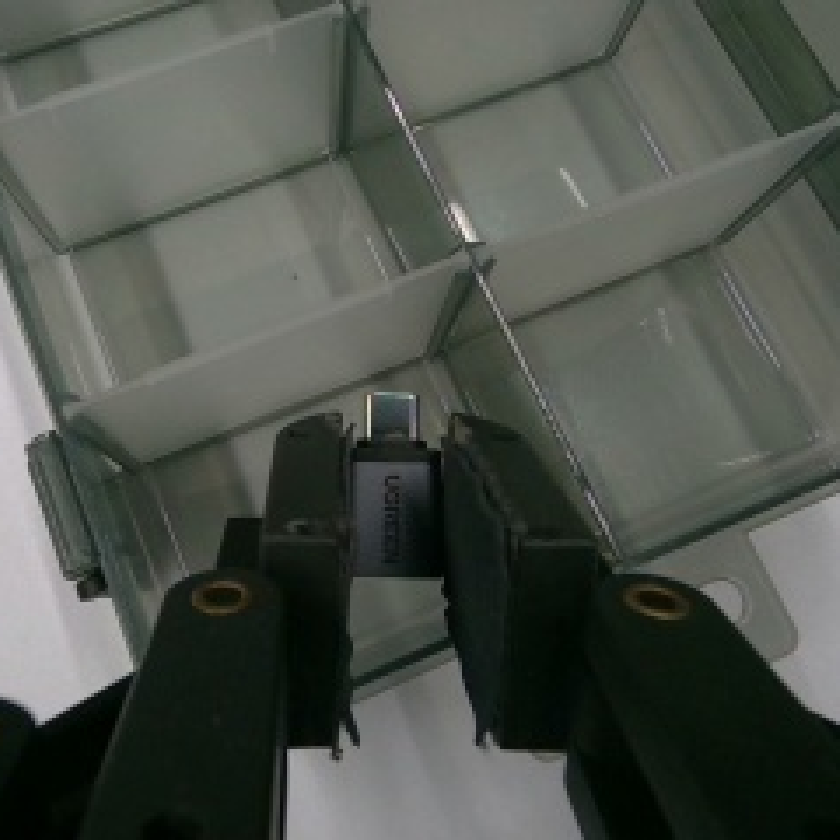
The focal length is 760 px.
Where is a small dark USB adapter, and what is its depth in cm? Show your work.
Position in the image: (393, 463)
Opposite edges: (395, 393), (395, 575)
Size in pixels = 575 − 393 = 182 px
True size ≈ 2.2 cm
Distance from the camera = focal length × true size / size in pixels = 760 × 2.2 / 182 = 9.2 cm
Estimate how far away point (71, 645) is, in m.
0.14
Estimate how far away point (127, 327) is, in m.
0.15
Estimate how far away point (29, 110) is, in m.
0.12
